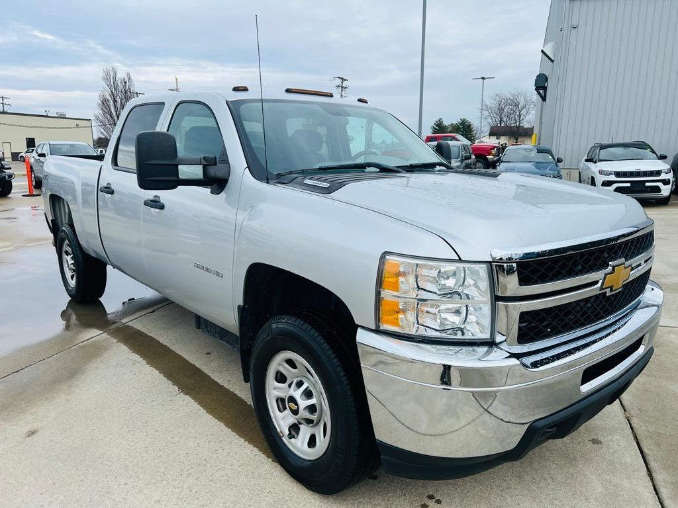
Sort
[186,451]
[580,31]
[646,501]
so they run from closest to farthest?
[646,501]
[186,451]
[580,31]

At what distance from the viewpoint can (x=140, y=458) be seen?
2695 millimetres

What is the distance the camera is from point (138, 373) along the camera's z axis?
3.70m

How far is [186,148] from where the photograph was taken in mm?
3406

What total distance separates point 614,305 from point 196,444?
2.18 metres

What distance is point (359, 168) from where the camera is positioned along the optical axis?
3023mm

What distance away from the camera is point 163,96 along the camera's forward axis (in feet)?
12.5

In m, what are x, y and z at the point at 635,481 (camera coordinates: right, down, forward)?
(1.39, 1.07, 2.48)

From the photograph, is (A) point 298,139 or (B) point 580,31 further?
(B) point 580,31

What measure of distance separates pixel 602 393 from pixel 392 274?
102 centimetres

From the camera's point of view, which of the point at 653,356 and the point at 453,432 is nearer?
the point at 453,432

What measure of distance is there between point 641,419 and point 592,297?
136 cm

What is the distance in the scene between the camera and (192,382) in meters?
3.58

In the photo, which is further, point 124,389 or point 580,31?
point 580,31

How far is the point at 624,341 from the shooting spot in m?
2.23

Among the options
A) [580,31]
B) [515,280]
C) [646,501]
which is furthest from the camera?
[580,31]

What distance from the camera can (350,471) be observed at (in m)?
2.17

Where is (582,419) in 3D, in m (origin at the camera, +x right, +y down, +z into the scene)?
(0.98, 0.66, 2.12)

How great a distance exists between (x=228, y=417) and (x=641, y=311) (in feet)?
7.50

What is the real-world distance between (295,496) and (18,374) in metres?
2.44

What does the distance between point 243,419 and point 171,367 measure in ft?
3.20

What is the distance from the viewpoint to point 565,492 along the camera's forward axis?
242 cm

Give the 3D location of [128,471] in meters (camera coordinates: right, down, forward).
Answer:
(-1.03, 1.06, 2.58)
